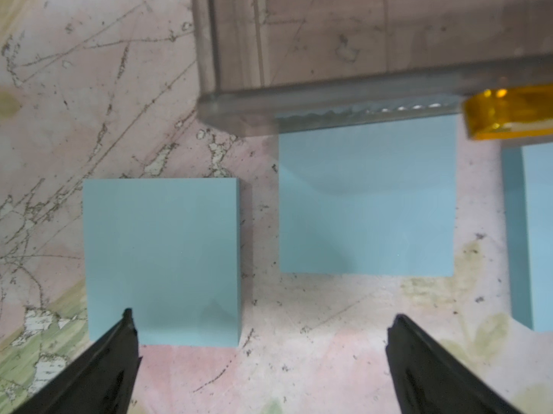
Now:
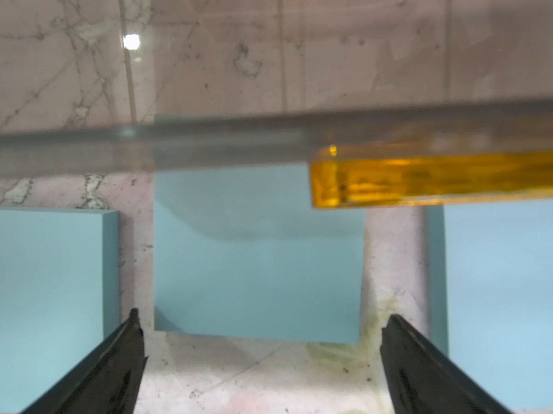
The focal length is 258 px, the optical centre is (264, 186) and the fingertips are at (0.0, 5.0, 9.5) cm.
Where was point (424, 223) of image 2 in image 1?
[501, 178]
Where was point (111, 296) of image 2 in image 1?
[238, 248]
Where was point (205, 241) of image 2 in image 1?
[321, 197]
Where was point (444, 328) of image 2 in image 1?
[526, 263]
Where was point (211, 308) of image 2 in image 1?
[326, 251]
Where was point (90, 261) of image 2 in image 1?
[225, 218]
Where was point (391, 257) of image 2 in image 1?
[473, 207]
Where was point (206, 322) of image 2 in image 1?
[322, 263]
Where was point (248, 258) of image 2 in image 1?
[358, 209]
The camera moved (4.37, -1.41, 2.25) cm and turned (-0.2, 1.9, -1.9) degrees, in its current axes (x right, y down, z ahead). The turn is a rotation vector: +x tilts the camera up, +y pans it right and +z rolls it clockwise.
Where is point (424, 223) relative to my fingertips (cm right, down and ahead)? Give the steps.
Same point in image 1: (501, 178)
Lens distortion: small
Without the rotation = (501, 178) rotated by (0.2, -1.9, 1.9) degrees = (486, 185)
Shift in x = 486 - 424 = 62 px
Pixels from centre = 486 - 264 = 222 px
Depth = (focal length * move right - pixels from centre * move ahead) / shift = (258 * 4.37 - 222 * 2.25) / 62 = (1127.46 - 499.5) / 62 = 627.96 / 62 = 10.1 cm
Right of the camera = (x - centre x) * depth / focal length = (424 - 264) * 10.1 / 258 = 6.3 cm
Down from the camera = (y - centre y) * depth / focal length = (223 - 186) * 10.1 / 258 = 1.4 cm
From the fingertips = (right, down, depth) - fingertips = (6.3, 1.4, 10.1) - (0.0, 5.0, 9.5) = (6.3, -3.6, 0.6) cm
Between the fingers? no
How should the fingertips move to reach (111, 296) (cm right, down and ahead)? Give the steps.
Same point in image 1: (238, 248)
Lens distortion: small
Without the rotation = (238, 248) rotated by (0.2, -1.9, 1.9) degrees = (227, 246)
Shift in x = 227 - 111 = 116 px
Pixels from centre = 227 - 264 = -37 px
Depth = (focal length * move right - pixels from centre * move ahead) / shift = (258 * 4.37 - (-37) * 2.25) / 116 = (1127.46 - (-83.25)) / 116 = 1210.71 / 116 = 10.4 cm
Right of the camera: about -6.2 cm
Down from the camera: about 4.2 cm
From the fingertips = (right, down, depth) - fingertips = (-6.2, 4.2, 10.4) - (0.0, 5.0, 9.5) = (-6.2, -0.8, 0.9) cm
Between the fingers? no
